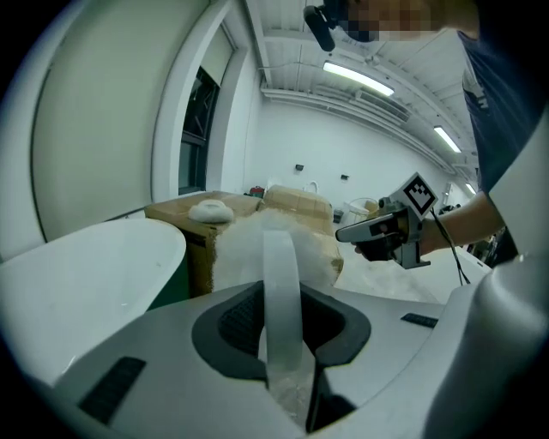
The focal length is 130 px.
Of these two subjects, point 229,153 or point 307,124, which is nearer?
point 229,153

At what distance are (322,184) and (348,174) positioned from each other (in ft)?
2.220

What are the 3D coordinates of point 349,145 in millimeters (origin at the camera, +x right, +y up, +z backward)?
(1699, 1684, -2474)

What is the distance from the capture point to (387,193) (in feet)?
8.933

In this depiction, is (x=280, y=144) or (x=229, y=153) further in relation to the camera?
(x=280, y=144)

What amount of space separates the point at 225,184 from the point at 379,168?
136.30 inches

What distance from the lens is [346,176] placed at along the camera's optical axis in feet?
8.900

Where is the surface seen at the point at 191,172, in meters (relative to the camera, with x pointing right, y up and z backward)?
(-1.090, 0.612, -1.480)

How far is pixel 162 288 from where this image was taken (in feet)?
0.623

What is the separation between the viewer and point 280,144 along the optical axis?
2590mm

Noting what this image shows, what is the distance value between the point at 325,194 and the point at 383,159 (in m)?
1.768

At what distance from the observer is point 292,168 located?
275.8 cm

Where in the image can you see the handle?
[280, 284]

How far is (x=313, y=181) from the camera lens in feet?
9.269

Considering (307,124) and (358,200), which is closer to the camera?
(307,124)

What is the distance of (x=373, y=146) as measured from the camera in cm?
239.9

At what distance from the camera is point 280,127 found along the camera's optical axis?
2.456 m

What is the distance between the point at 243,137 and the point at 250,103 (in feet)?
1.988
